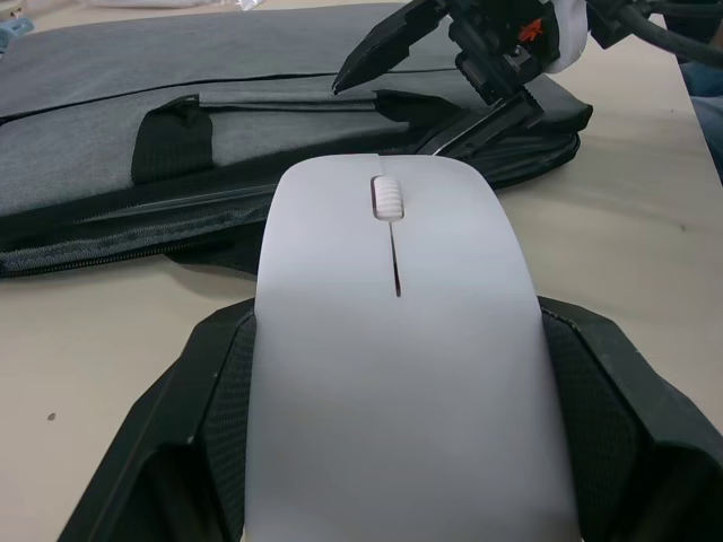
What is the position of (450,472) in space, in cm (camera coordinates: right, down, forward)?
(1.4, 3.2, 7.0)

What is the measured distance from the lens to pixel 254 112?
0.250 metres

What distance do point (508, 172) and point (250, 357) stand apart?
20.0 centimetres

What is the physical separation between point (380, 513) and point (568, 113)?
0.245 meters

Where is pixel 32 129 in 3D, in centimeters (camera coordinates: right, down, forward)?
(-18.1, -7.7, 24.0)

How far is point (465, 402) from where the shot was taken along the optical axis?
74 millimetres

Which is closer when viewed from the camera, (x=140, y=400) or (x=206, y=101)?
(x=140, y=400)

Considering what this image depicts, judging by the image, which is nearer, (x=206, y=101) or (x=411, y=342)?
(x=411, y=342)

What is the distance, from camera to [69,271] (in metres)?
0.222

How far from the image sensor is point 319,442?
7.2 centimetres

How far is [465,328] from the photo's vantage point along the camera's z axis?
0.080 metres

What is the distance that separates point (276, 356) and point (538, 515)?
0.050m

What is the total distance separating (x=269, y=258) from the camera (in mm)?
91

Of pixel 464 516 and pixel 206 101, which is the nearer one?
pixel 464 516

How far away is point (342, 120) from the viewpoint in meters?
0.241

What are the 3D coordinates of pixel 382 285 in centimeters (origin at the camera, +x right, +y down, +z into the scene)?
(0.4, 0.3, 8.4)

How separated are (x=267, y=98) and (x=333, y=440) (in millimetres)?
225

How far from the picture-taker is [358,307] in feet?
0.267

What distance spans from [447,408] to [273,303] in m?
0.036

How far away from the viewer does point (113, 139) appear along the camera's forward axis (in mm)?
236

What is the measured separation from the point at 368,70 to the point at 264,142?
0.068 m
